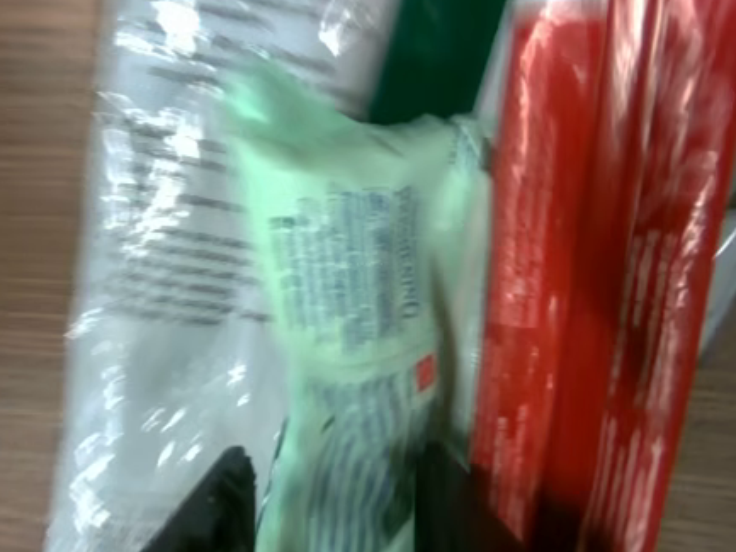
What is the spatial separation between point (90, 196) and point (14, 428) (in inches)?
2.64

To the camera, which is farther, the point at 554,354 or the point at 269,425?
the point at 269,425

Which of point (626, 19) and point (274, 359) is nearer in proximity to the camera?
point (626, 19)

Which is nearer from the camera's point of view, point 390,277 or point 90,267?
point 390,277

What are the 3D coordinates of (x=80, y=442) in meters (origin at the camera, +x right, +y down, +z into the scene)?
(-0.073, 0.043, 0.136)

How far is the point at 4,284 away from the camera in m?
0.127

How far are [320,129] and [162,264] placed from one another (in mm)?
56

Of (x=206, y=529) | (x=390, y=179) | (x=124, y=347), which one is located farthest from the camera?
(x=124, y=347)

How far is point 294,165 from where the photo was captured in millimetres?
81

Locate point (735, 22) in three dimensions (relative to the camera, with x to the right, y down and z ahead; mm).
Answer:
(46, -32, 72)

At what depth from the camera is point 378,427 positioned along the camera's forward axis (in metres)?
0.092

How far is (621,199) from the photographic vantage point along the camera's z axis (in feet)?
0.258

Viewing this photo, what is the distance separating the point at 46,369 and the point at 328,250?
9.2 cm

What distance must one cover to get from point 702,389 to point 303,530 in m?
0.087

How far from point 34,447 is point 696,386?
0.158 m

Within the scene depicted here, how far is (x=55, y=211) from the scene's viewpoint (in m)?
0.122

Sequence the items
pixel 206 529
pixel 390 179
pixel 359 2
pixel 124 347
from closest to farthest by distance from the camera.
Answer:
pixel 206 529, pixel 390 179, pixel 359 2, pixel 124 347

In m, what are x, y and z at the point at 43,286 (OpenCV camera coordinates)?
(-0.077, 0.002, 0.126)

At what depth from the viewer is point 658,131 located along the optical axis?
76 millimetres

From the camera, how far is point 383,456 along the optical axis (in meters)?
0.092

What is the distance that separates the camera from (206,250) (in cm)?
12.1

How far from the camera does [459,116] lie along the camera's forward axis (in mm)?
107

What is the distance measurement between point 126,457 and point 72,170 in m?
0.072
